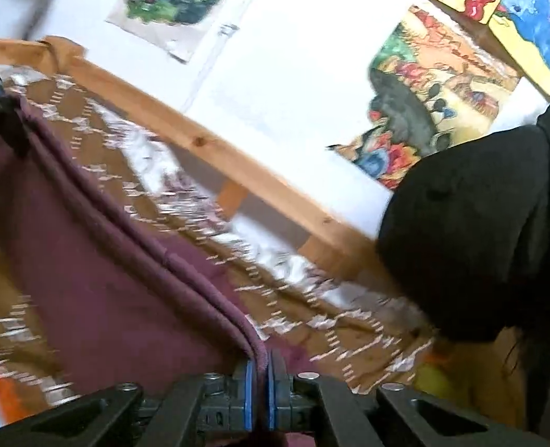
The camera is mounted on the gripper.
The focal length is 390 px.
[request] How far into the scene is the wooden bed rail near (203,150), counting from the camera? A rough figure will do.
[reply] 72 centimetres.
[request] How far into the scene is point (507,33), counting from the camera? A rough figure will do.
[reply] 59 centimetres.
[request] How far into the scene is the puffy black jacket near (541,218), counting from the camera? A rough figure will do.
[reply] 36 centimetres.
